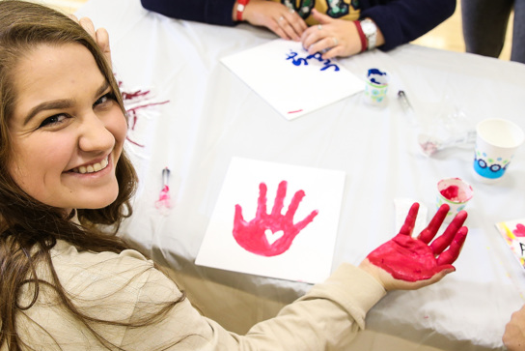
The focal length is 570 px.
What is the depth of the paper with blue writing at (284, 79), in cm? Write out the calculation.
Edges: (221, 59), (364, 89)
True size ≈ 35.7 cm
Size in pixels = √((364 − 221)² + (89 − 59)²) = 146 px
Depth = focal length × true size / size in pixels = 570 × 35.7 / 146 = 139.4 cm
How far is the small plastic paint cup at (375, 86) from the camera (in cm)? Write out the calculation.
Edges: (377, 68), (375, 105)
True size ≈ 8.4 cm
Size in pixels = √((377 − 375)² + (105 − 68)²) = 37 px
Depth = focal length × true size / size in pixels = 570 × 8.4 / 37 = 129.4 cm
